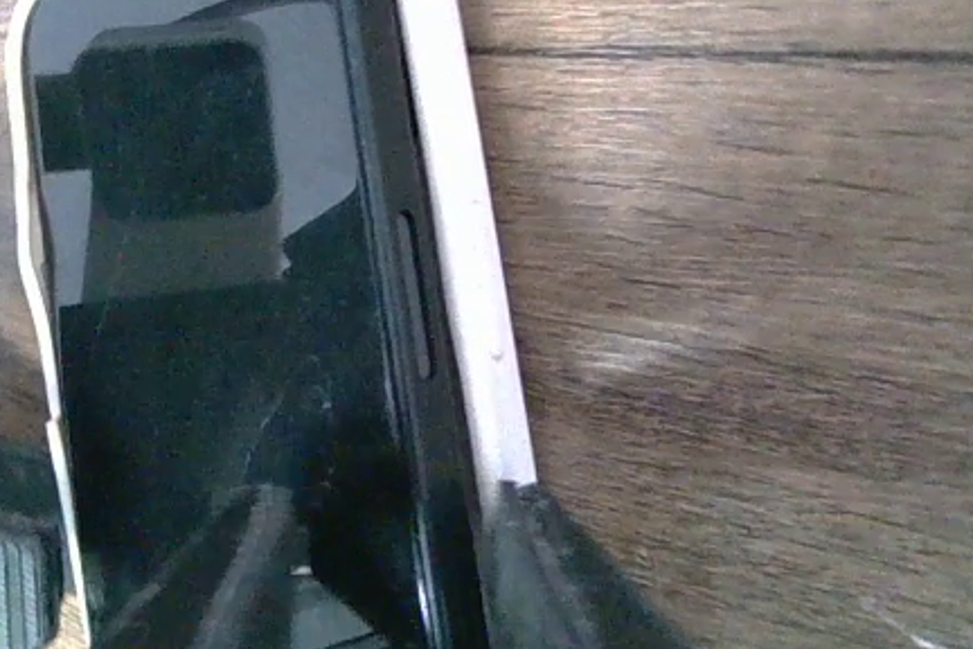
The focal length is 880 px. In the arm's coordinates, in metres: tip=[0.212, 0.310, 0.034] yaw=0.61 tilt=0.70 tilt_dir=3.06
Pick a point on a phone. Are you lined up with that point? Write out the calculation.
Phone: at (260, 258)
Going straight down, the gripper lands at: (393, 540)
Offset right in the picture ≈ -0.017 m
Offset up in the picture ≈ 0.030 m
Picture right, in the arm's axes = (cos(yaw), sin(yaw)) = (cos(0.61), sin(0.61)) = (0.820, 0.573)
Picture up, in the arm's axes = (-sin(yaw), cos(yaw)) = (-0.573, 0.820)
Move = offset right × picture right + offset up × picture up = -0.017 × (0.820, 0.573) + 0.030 × (-0.573, 0.820) = (-0.031, 0.015) m
Goal = tip + move = (0.212, 0.310) + (-0.031, 0.015) = (0.181, 0.325) m
Distance to move = √((-0.031)² + 0.015²) = 0.034 m
Lined up (within 0.02 m)? 0.034 ≥ 0.02, so no
